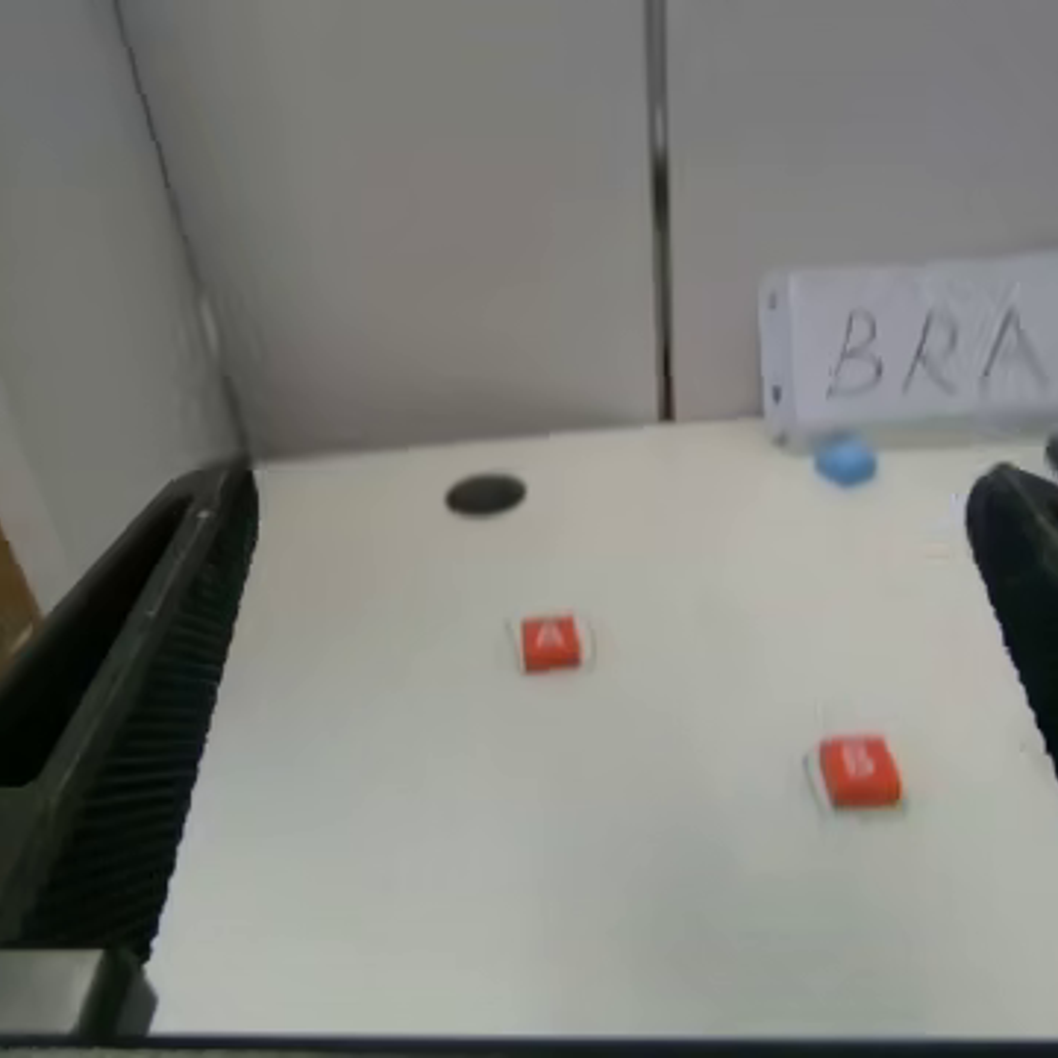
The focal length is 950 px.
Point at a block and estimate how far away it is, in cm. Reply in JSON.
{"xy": [859, 774], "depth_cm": 42.6}
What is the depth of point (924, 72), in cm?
61.4
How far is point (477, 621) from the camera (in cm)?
56.7
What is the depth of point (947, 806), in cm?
42.5
